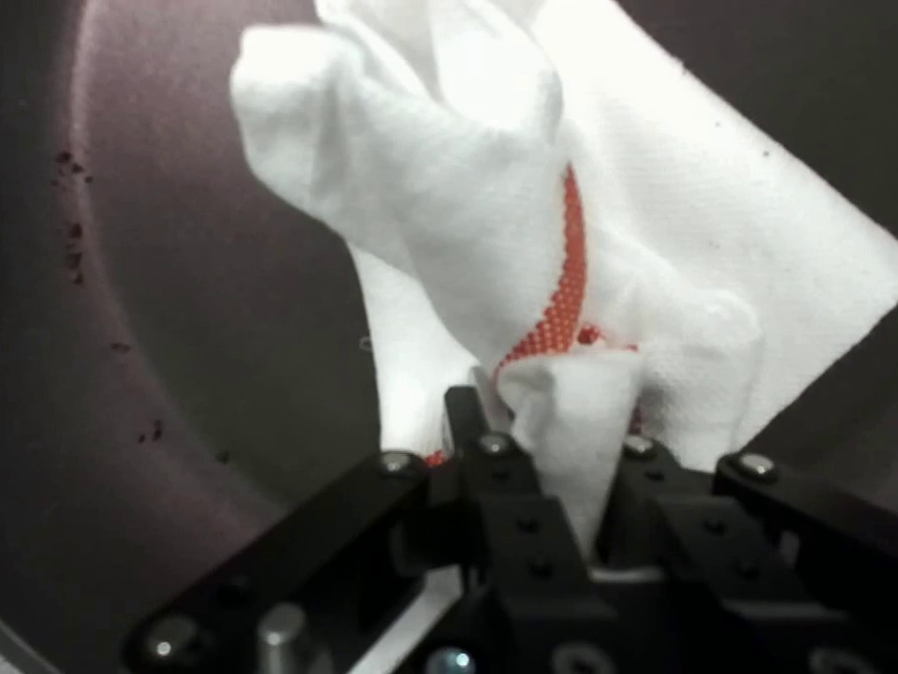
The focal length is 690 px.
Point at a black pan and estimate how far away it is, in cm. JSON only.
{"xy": [72, 461], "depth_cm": 18.6}
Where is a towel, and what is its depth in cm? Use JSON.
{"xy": [608, 254], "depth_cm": 15.2}
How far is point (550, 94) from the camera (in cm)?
14.6
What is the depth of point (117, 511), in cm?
18.6
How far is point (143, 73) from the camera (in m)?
0.171
